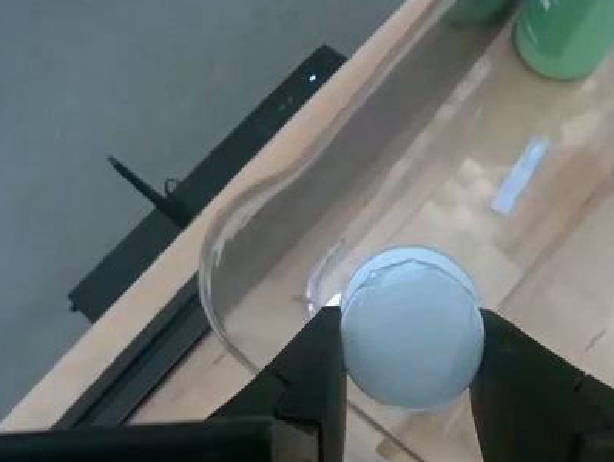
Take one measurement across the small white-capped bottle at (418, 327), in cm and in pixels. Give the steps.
Physical span ≈ 2.6 cm
Opposite edges: (341, 332), (483, 324)
Apparent span = √((483 - 341)² + (332 - 324)²) = 142 px
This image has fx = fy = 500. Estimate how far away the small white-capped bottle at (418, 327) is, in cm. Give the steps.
Distance from the camera = focal length × physical span / apparent span = 500 × 2.6 / 142 = 9.2 cm
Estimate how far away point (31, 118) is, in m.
1.133
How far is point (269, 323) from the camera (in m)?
0.243
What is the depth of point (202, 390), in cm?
23.8
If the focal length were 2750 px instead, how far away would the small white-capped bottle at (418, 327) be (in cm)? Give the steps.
Distance from the camera = focal length × physical span / apparent span = 2750 × 2.6 / 142 = 50.4 cm
